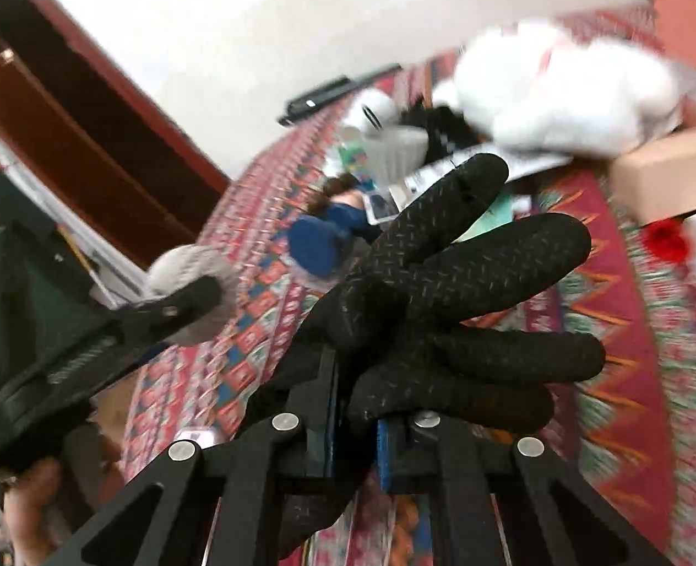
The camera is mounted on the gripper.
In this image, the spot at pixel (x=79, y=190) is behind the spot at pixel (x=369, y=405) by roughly 113cm.
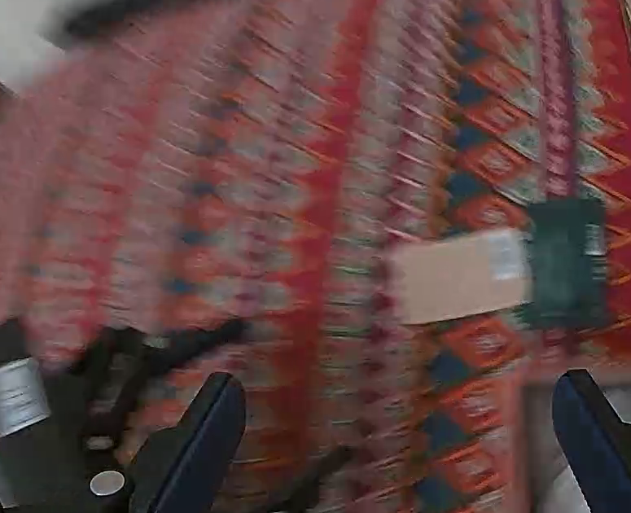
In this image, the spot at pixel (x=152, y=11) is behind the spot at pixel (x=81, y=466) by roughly 33cm.
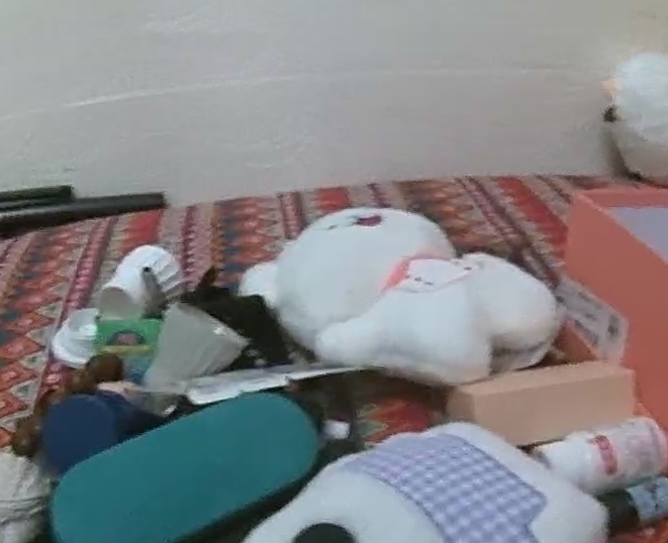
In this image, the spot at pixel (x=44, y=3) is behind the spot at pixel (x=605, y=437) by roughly 42cm.
